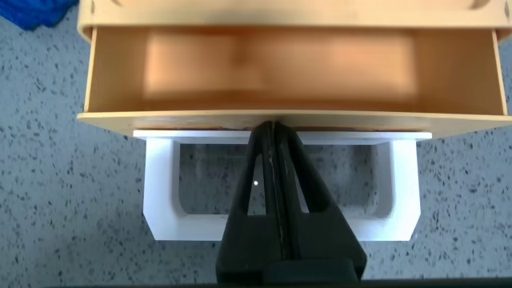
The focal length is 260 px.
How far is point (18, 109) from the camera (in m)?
0.182
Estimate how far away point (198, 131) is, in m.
0.127
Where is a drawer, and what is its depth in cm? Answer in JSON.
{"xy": [218, 76], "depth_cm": 15.1}
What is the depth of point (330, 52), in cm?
15.4
